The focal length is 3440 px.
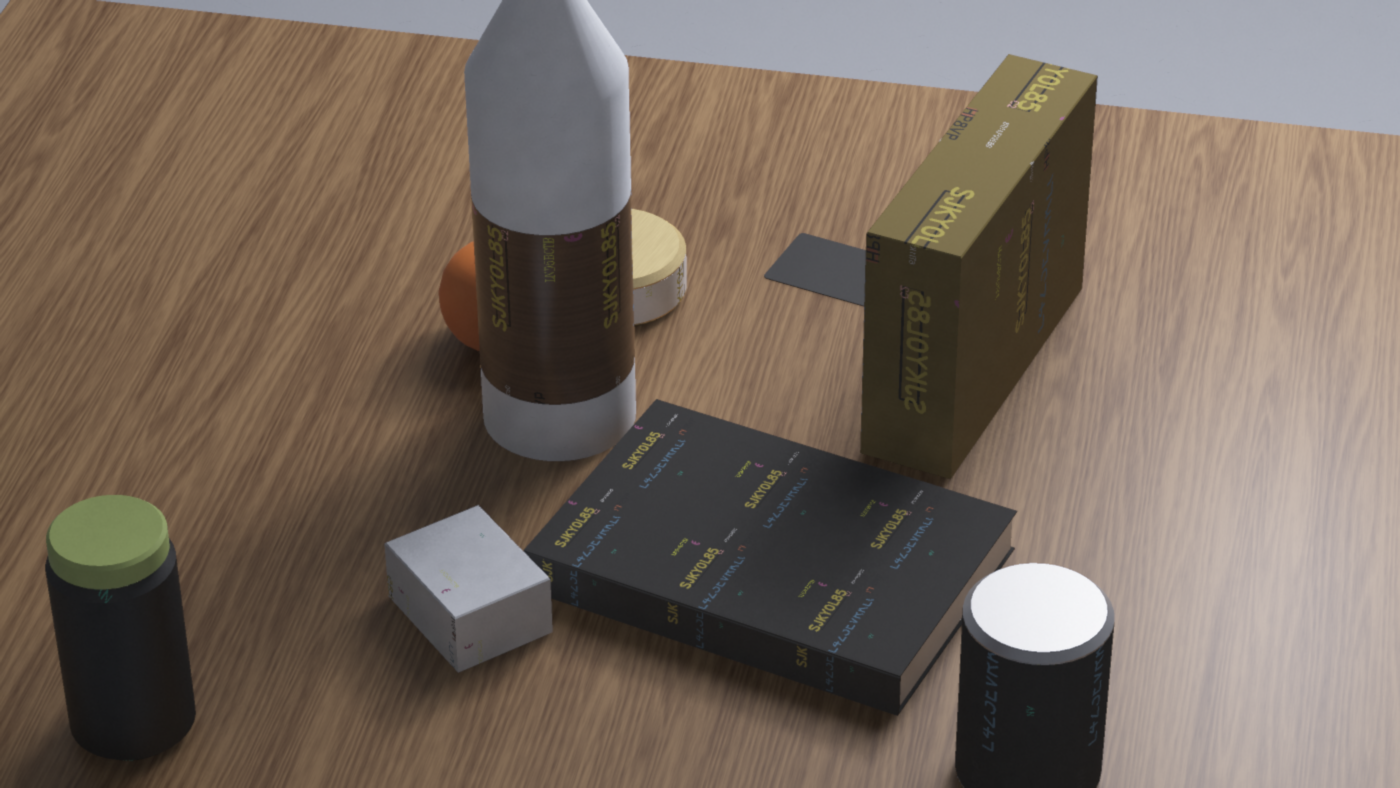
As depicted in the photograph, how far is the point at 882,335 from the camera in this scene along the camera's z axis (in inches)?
74.73

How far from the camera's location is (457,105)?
225.4cm

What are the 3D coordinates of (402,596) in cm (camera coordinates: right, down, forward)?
(-15.9, 10.8, 183.8)

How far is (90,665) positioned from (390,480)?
27.5cm

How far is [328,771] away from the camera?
1748mm

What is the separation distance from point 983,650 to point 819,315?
439 mm

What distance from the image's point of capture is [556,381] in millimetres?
1917

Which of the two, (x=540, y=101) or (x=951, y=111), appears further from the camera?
(x=951, y=111)

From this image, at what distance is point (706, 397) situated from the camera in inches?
78.66

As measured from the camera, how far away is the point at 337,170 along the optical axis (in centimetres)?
219.3

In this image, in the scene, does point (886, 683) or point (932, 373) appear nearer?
point (886, 683)

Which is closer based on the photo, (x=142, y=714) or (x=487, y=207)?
(x=142, y=714)

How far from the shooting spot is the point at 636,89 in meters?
2.268

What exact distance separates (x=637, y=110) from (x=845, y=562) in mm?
509

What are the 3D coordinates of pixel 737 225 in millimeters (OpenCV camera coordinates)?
(23, -105, 2140)

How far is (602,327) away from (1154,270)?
0.384 metres

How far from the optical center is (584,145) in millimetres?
1830
